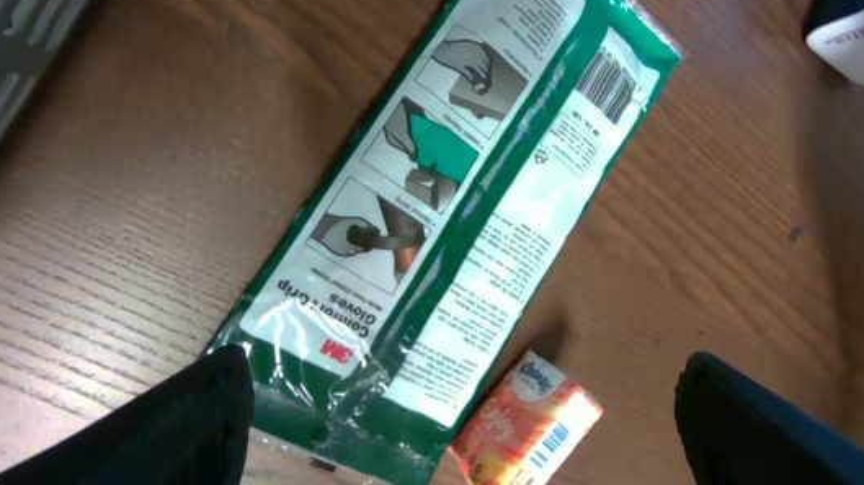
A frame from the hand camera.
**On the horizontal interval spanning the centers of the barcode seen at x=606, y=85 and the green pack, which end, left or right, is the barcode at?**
Right.

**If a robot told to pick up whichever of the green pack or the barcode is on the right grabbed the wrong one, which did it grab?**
The green pack.

